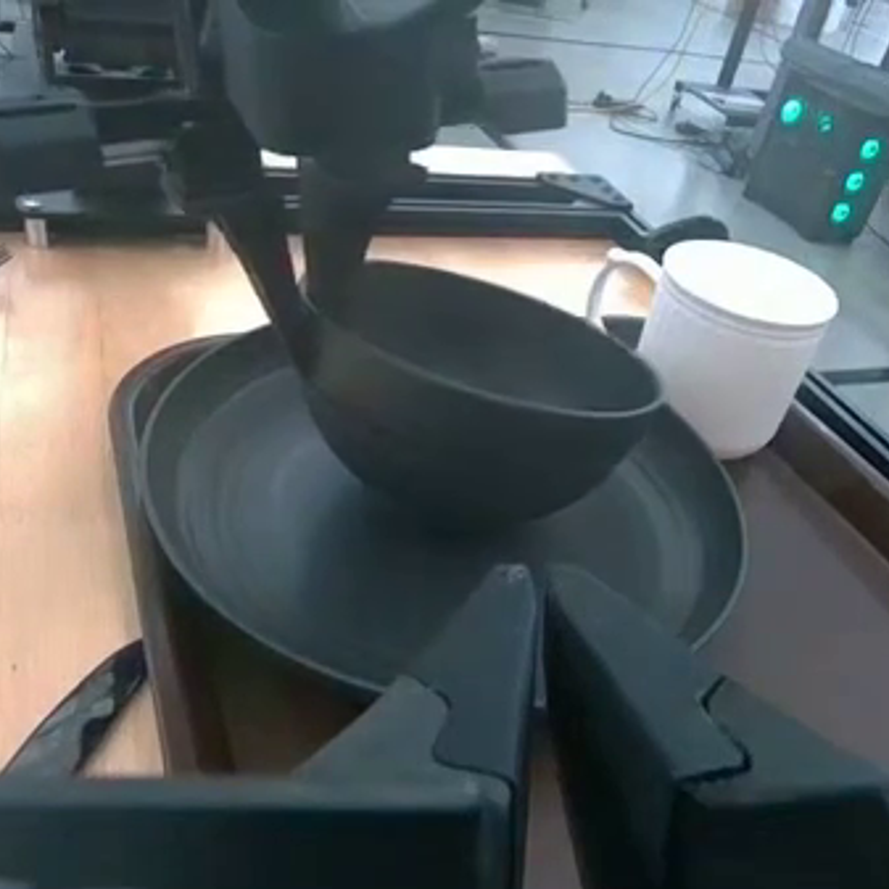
Operator: For the round black plate seen at (404, 571), what's the left/right correction for the gripper, in centimetres?
Robot: 3.1 cm to the left
Operator: quick check: the white mug seen at (737, 344) left or right of the tool tip
Robot: Right
Operator: Camera-to-round black plate seen at (404, 571) range, in centimetres?
Robot: 34.9 cm
Operator: Give me the depth of the white mug seen at (737, 344). (Unit: centimetres)
Robot: 40.2 cm
